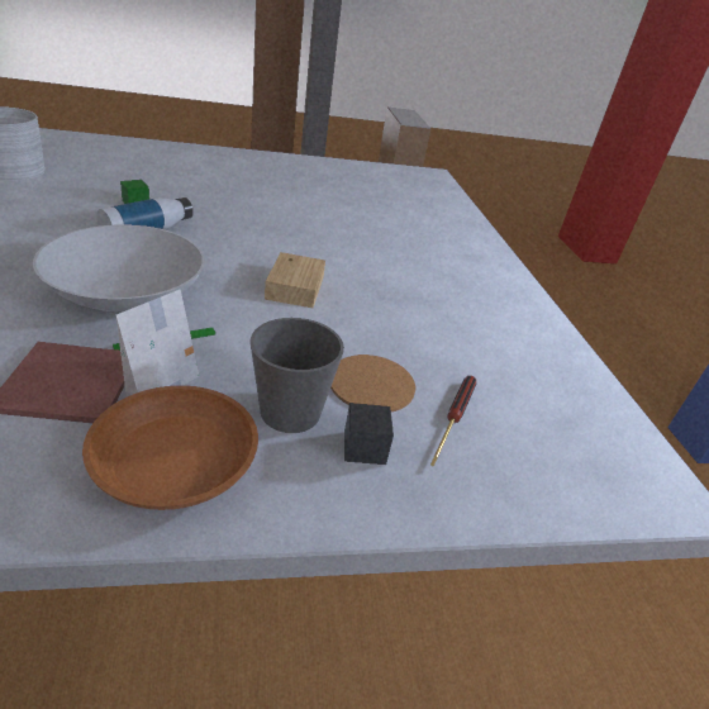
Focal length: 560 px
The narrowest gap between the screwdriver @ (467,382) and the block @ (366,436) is 3.7 centimeters.
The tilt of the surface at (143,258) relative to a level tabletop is 35 deg.
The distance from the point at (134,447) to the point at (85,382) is 9.6 centimeters.
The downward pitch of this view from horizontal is 35 deg.
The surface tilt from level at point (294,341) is 81 deg.
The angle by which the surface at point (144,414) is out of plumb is 46 deg.
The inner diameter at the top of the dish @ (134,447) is 12.1 centimeters.
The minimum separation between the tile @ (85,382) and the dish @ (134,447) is 1.7 centimeters.
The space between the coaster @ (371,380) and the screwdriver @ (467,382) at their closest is 3.8 centimeters.
